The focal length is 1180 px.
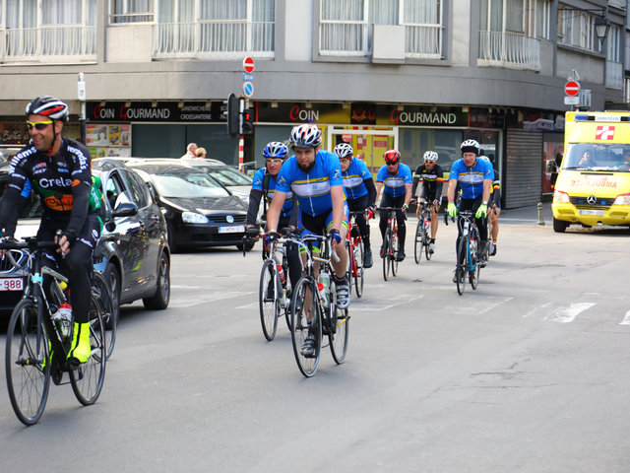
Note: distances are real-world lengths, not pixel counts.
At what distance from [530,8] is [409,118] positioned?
6417 mm

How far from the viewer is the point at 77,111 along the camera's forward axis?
38230mm

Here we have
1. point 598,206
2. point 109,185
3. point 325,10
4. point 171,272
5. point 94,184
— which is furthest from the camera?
point 325,10

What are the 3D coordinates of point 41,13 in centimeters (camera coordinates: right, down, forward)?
(-892, -728, 3846)

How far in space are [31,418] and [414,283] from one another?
9499mm

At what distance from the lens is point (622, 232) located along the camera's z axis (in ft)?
96.2

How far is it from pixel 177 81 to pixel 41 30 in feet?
19.0

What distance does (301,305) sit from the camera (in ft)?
28.5

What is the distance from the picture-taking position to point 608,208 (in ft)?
89.3

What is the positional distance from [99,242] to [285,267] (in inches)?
68.1

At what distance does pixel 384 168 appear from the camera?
57.3ft

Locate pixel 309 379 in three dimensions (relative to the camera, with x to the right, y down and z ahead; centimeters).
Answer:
(-4, 106, 867)

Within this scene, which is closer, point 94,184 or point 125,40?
point 94,184

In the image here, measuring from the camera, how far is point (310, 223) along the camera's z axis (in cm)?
966

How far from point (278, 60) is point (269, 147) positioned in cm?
2321

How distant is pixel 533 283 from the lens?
1630cm

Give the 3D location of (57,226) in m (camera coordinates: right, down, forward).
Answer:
(-1.66, -0.07, 7.62)

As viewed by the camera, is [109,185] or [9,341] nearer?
[9,341]

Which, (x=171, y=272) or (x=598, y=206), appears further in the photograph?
(x=598, y=206)

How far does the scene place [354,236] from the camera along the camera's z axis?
1500cm

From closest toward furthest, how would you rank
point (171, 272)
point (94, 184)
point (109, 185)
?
point (94, 184) → point (109, 185) → point (171, 272)

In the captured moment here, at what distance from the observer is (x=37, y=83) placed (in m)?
38.0

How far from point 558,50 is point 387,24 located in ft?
29.1
